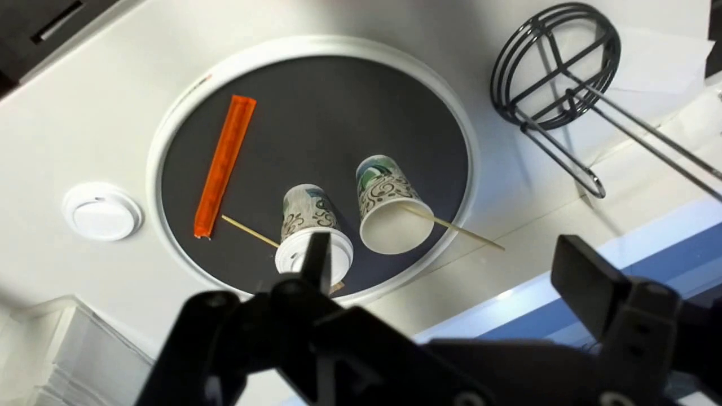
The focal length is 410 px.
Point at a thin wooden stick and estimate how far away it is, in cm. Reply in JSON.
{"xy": [409, 209], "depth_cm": 48.4}
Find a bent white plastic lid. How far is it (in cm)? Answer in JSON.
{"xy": [291, 250], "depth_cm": 46.5}
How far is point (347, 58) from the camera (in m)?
0.46
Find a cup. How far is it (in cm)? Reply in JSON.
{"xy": [395, 230], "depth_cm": 49.7}
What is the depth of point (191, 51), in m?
0.44
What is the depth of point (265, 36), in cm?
44.3
